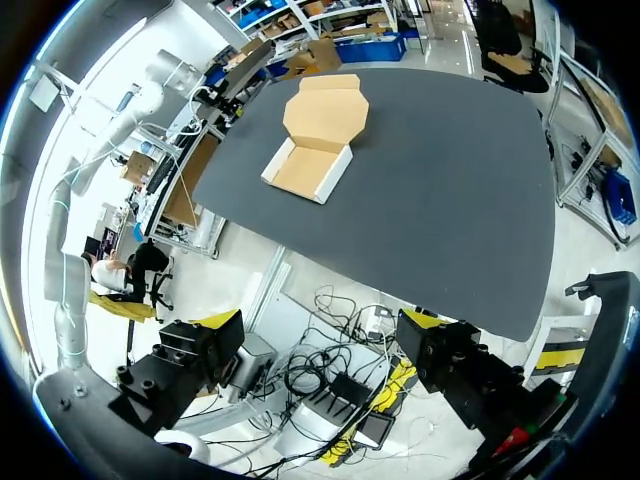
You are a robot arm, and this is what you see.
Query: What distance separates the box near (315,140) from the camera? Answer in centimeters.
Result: 50.2 centimetres
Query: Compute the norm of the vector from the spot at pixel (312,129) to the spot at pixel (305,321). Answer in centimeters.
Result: 96.0 centimetres
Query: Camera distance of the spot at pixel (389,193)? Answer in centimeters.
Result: 40.4 centimetres
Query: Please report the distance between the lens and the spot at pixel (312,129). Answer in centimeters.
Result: 49.0 centimetres
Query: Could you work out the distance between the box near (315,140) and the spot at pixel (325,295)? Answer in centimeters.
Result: 87.2 centimetres
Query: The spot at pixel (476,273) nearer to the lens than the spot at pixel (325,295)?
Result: yes
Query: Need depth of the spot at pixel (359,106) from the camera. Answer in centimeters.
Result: 39.7 centimetres
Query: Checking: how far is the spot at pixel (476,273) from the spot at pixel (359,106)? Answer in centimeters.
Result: 41.3 centimetres
